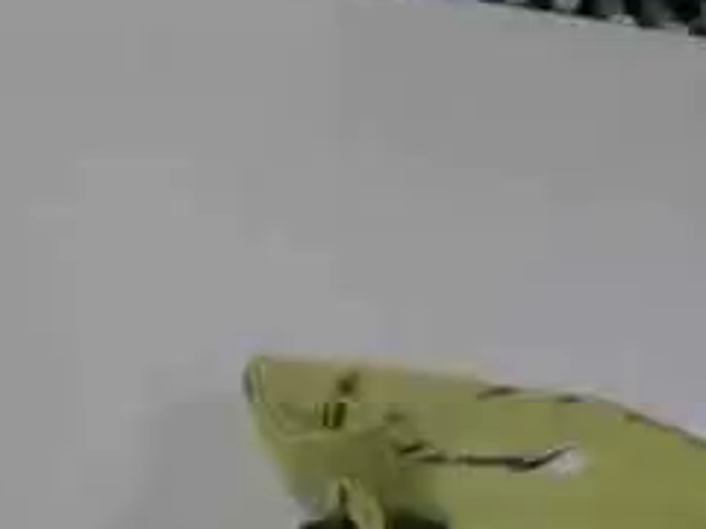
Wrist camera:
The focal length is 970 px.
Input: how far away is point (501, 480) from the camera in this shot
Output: 0.241 m
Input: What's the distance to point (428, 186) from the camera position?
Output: 0.390 m
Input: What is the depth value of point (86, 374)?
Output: 0.267 m
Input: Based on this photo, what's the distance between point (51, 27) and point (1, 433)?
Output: 0.284 m
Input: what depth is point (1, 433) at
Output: 0.242 m
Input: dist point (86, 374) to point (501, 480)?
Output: 0.116 m
